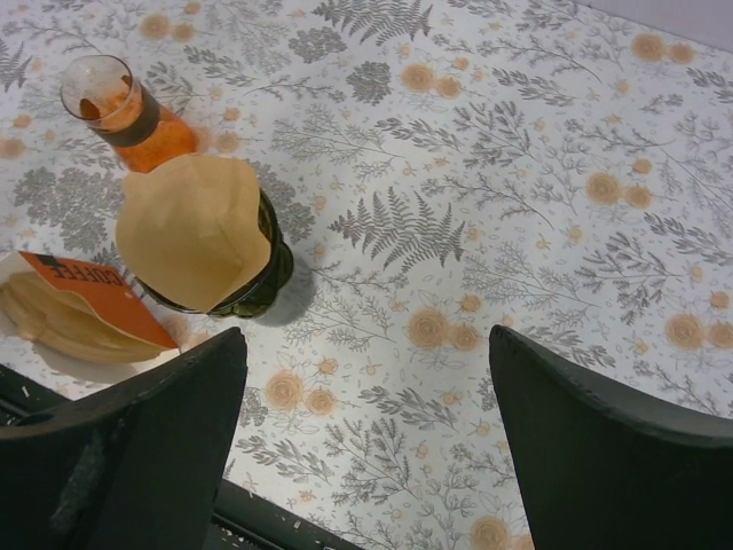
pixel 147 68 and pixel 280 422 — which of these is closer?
pixel 280 422

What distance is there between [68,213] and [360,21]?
1.453ft

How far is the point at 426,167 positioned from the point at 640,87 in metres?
0.29

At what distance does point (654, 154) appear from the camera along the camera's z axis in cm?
53.0

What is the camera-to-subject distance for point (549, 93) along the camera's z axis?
55.2 cm

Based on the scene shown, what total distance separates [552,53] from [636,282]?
0.997ft

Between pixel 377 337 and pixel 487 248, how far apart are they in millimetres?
162

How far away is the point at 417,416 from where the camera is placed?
48.1 centimetres

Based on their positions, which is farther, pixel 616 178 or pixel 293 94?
pixel 293 94

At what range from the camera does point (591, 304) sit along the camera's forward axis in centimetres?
49.7

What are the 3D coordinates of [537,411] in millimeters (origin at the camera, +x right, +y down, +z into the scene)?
(40, 32, 107)

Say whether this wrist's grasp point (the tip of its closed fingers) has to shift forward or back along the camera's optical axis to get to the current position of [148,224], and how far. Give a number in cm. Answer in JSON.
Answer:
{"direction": "forward", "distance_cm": 16.4}

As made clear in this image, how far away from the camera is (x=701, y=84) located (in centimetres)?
54.5

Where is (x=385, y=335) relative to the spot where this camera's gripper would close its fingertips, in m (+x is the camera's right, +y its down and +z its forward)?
(0.018, 0.042, 0.351)

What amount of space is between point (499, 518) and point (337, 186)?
40.5 centimetres

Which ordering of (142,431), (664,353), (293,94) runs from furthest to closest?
(293,94) → (664,353) → (142,431)

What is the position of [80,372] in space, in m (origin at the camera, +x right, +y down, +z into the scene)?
(-0.288, 0.092, 0.441)

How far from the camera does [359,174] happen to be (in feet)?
1.77

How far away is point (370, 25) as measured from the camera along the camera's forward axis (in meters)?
0.58

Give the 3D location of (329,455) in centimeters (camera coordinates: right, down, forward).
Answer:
(-4.5, 18.7, 47.7)

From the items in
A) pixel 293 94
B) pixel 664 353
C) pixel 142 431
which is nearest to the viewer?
pixel 142 431

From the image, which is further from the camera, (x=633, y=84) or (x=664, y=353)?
(x=633, y=84)

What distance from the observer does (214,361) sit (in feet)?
0.39

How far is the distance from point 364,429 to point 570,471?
413 mm

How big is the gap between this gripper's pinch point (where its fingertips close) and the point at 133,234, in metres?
0.23

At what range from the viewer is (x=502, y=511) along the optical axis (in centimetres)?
45.9

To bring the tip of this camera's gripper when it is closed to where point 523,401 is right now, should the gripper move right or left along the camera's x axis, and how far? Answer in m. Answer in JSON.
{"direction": "right", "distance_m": 0.042}
